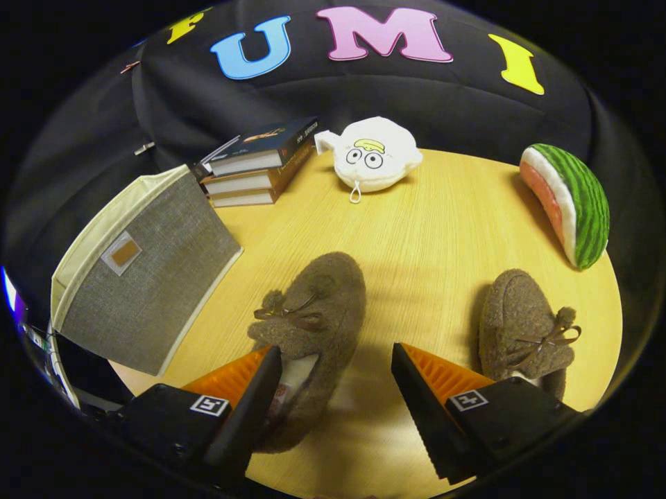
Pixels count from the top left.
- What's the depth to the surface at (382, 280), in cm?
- 25.8 cm
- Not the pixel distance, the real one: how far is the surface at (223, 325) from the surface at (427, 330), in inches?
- 9.4 in
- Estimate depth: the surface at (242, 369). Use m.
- 0.101 m
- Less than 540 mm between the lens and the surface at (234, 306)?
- Yep
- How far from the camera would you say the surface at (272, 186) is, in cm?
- 40.0 cm
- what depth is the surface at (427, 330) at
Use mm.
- 201 mm
